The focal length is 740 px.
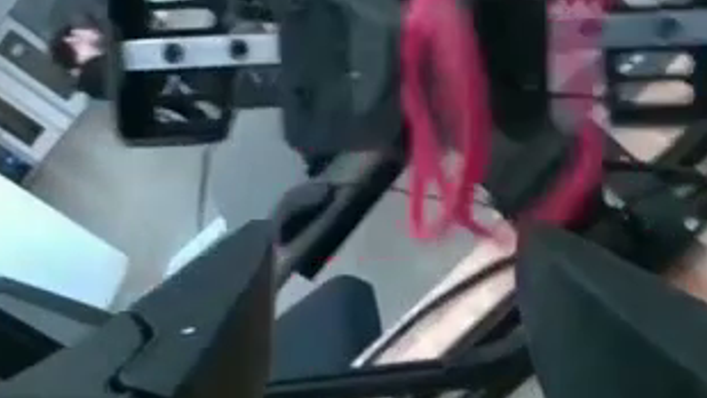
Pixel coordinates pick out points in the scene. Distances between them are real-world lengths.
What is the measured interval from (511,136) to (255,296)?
126 millimetres

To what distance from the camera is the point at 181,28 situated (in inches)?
8.96

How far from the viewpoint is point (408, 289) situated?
227.1 cm

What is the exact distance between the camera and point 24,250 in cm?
399.0

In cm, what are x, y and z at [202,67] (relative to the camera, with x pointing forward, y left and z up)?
(22.1, 4.6, 4.0)

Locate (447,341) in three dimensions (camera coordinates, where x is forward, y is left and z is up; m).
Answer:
(0.741, -0.090, -0.136)

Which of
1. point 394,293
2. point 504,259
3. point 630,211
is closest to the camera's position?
point 630,211

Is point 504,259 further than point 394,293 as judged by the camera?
No

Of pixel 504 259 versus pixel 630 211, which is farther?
pixel 504 259

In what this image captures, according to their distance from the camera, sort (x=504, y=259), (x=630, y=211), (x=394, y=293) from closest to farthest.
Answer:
(x=630, y=211) → (x=504, y=259) → (x=394, y=293)

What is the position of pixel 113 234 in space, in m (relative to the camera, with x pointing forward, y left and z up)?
(4.557, 1.473, -0.210)

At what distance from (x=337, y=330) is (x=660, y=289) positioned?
1.364 m

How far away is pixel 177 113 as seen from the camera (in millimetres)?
234

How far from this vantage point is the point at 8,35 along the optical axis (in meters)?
4.564

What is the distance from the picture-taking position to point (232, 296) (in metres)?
0.081

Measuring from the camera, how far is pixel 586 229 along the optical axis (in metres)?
0.599

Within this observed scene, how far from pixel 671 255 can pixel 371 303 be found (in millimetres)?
1007

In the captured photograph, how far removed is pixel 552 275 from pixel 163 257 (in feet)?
12.995

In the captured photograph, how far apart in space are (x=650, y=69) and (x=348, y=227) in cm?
77.0

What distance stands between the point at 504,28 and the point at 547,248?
0.356 feet

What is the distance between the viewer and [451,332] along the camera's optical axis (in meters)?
0.744

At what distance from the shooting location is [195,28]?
0.226 meters

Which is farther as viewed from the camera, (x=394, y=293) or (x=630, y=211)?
(x=394, y=293)
